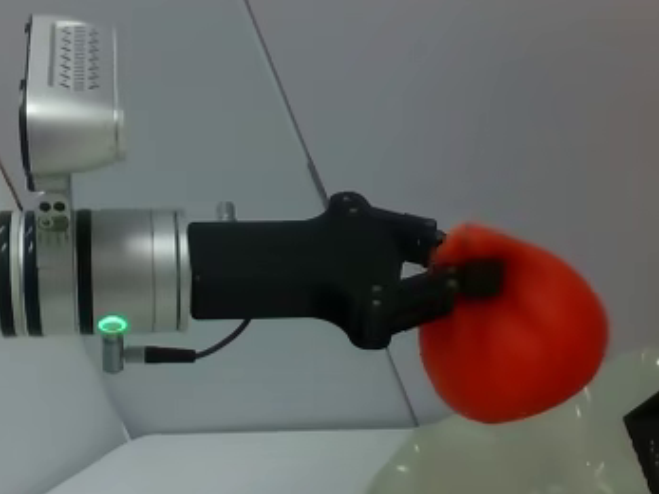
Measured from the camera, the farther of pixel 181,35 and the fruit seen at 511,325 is pixel 181,35.
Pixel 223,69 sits 848 mm from the camera.
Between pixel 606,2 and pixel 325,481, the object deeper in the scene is pixel 325,481.
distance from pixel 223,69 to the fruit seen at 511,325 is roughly 426 mm
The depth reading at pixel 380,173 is 791 mm.
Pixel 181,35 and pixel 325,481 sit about 346 mm from each other.
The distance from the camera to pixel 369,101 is 772 mm.
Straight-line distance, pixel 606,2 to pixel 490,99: 94 mm.
